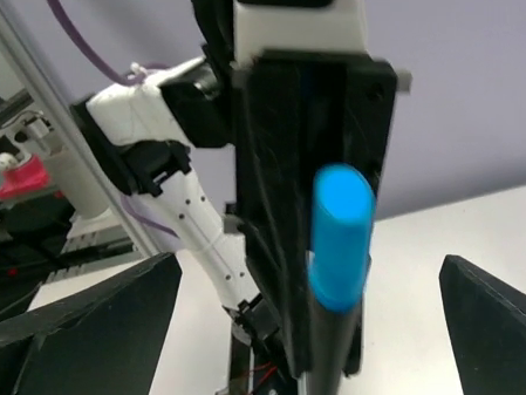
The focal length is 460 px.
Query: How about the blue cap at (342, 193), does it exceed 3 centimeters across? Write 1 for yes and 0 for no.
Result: 0
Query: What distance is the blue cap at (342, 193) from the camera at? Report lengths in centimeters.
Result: Close to 12.3 centimeters.
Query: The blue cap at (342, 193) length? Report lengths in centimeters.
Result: I make the blue cap at (342, 193) about 4.3 centimeters.
